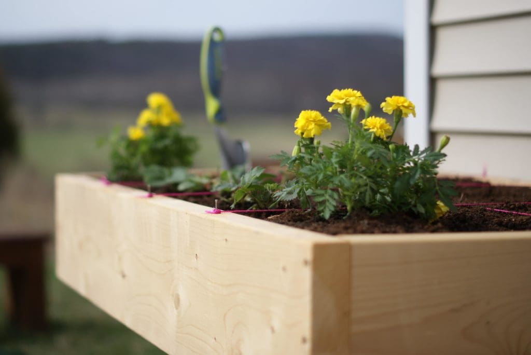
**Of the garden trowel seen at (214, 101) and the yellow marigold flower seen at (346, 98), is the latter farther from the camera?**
No.

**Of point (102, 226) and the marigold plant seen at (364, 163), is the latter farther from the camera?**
No.

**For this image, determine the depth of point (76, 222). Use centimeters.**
Somewhere near 162.1 centimeters.

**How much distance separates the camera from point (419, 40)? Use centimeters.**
I'd say 171.0 centimeters.

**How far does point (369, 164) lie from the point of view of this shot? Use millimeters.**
Looks like 1018 millimeters.

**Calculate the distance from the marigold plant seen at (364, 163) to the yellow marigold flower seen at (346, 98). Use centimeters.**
Around 10.5 centimeters, point to point.

